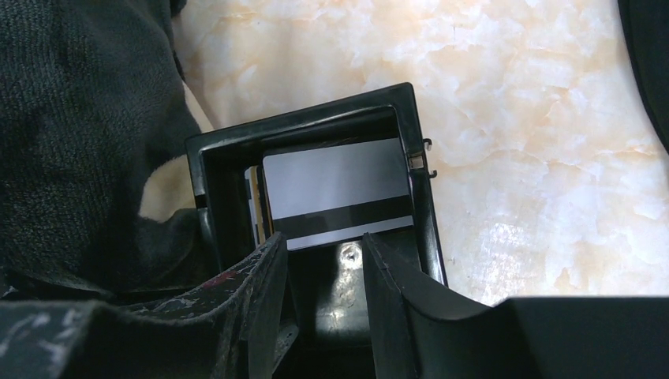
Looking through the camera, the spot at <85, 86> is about 162 mm away.
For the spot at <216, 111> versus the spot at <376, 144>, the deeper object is the spot at <216, 111>.
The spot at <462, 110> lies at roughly 217 mm from the camera.
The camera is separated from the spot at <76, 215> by 149 mm.
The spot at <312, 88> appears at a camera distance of 241 mm.
